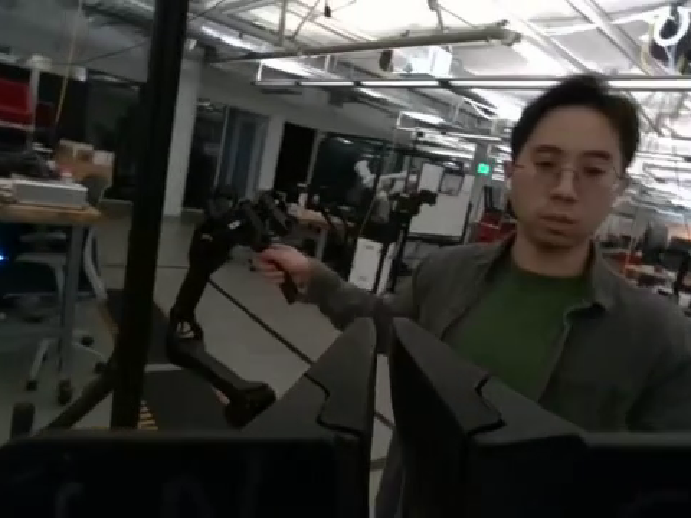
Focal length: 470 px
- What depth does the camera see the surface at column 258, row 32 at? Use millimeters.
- 4965mm
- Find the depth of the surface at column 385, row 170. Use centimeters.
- 535.0cm
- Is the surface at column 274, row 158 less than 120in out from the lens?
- no
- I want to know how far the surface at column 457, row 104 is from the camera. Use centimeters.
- 549.6cm
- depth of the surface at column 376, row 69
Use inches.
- 201.1in
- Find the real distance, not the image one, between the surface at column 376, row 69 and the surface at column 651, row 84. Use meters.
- 2.769m
